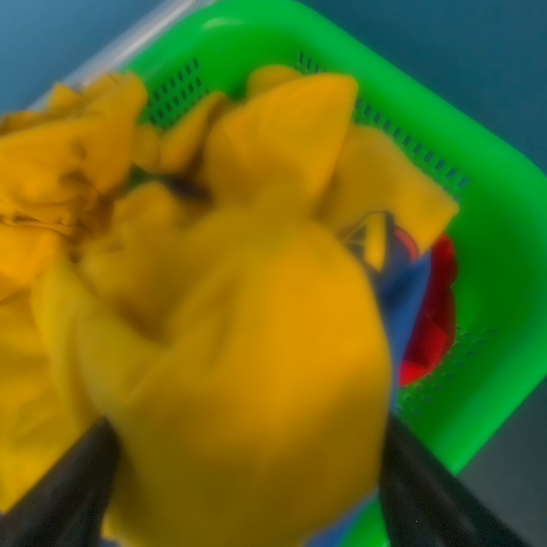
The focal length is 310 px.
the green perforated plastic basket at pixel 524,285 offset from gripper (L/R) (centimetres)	13.6 right
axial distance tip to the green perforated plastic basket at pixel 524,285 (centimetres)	6.1
